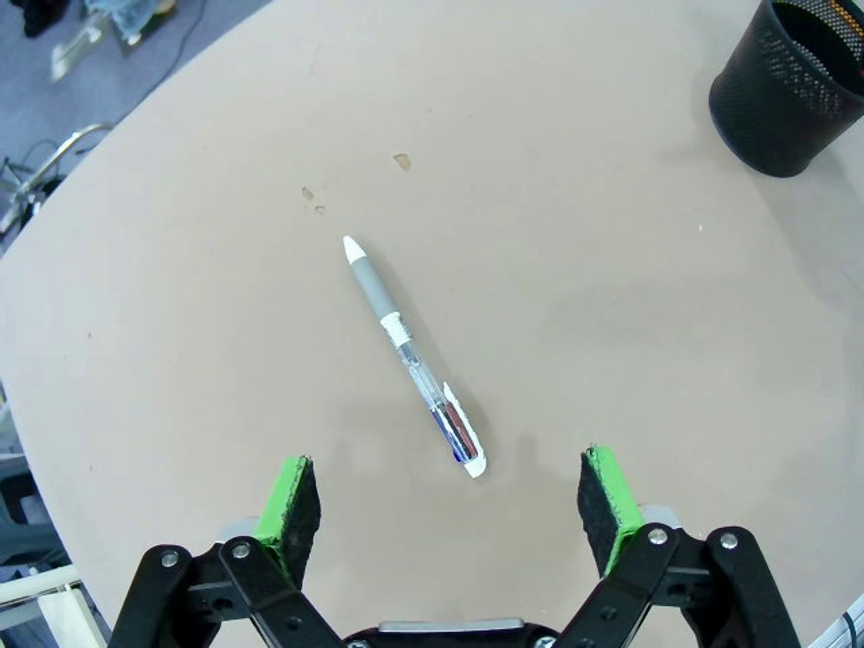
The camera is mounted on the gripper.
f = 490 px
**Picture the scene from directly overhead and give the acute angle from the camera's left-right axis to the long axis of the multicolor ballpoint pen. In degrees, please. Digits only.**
60

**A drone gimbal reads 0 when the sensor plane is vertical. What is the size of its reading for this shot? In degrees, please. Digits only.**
79

